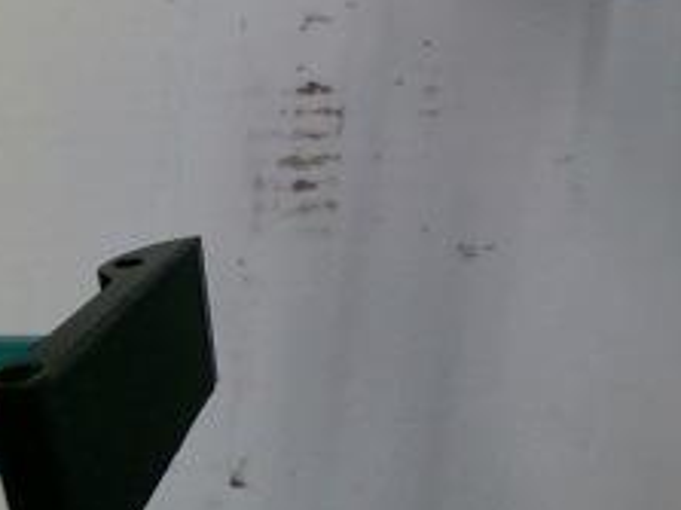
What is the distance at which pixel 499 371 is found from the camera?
0.910 ft

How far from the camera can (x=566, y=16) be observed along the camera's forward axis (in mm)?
284

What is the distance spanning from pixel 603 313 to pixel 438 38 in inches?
5.63

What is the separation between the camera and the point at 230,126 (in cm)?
31.5

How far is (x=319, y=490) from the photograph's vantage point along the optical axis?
11.40 inches

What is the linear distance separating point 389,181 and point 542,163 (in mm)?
68

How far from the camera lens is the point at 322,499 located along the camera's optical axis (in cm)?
28.9

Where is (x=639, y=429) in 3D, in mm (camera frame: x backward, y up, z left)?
(-262, -73, -125)

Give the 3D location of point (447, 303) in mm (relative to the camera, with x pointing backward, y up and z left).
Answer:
(-285, -21, -47)

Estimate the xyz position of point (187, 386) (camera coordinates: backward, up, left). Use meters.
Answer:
(-0.103, -0.020, 0.023)

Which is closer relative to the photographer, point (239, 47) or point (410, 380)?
point (410, 380)

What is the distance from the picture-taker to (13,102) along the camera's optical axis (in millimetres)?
340

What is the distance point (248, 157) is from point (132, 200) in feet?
0.19

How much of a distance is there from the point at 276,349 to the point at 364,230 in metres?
0.07

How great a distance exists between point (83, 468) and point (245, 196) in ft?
0.79

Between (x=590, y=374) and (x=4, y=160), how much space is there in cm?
29.0

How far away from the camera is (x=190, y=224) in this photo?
31.4 centimetres

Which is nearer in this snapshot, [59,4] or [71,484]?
[71,484]

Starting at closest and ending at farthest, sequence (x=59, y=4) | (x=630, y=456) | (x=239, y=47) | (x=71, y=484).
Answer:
1. (x=71, y=484)
2. (x=630, y=456)
3. (x=239, y=47)
4. (x=59, y=4)

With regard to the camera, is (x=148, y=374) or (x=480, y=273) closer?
(x=148, y=374)

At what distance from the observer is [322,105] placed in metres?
0.31

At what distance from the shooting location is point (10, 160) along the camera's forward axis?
0.34m

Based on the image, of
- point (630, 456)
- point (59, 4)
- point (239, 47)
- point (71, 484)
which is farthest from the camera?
point (59, 4)
